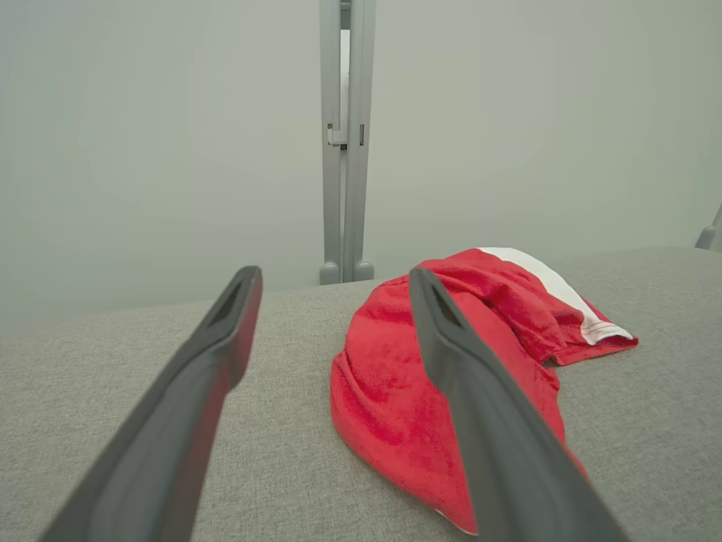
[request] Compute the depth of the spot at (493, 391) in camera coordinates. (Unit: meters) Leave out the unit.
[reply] 0.071
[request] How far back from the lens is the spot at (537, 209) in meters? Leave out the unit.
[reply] 0.825
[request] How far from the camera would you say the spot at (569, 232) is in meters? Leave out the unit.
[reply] 0.886
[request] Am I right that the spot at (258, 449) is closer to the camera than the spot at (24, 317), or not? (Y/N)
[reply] Y
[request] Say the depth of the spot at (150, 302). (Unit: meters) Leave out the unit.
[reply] 0.668
